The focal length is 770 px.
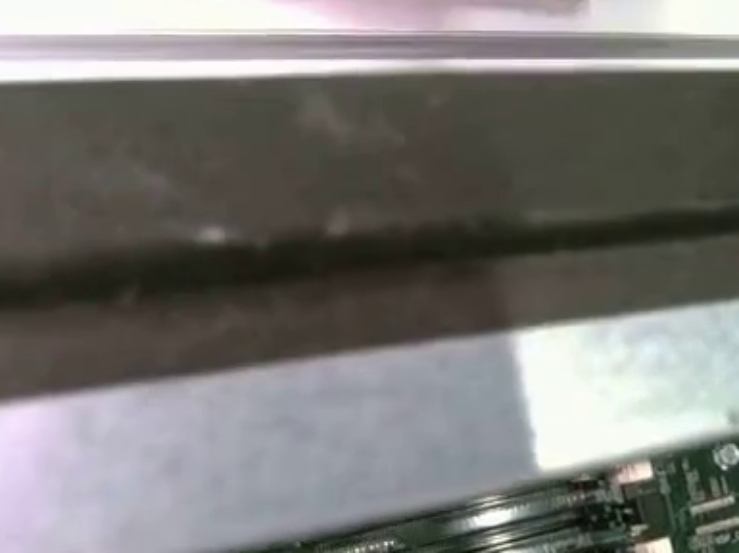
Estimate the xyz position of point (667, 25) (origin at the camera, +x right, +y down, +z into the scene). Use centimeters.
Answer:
(10.8, -9.0, 27.2)

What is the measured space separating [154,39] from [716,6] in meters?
0.201

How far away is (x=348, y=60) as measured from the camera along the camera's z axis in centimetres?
23.8

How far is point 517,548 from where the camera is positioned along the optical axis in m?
0.177

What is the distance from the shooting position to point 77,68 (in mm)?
217

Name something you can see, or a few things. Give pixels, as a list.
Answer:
- case wall (453,192)

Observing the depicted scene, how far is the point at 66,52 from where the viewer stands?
0.715ft

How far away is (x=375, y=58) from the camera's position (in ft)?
0.788

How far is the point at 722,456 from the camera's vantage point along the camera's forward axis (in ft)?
0.646

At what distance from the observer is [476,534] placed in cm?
17.6

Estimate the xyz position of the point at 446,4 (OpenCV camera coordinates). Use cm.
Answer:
(2.5, -8.8, 25.2)

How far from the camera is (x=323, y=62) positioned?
0.776 ft
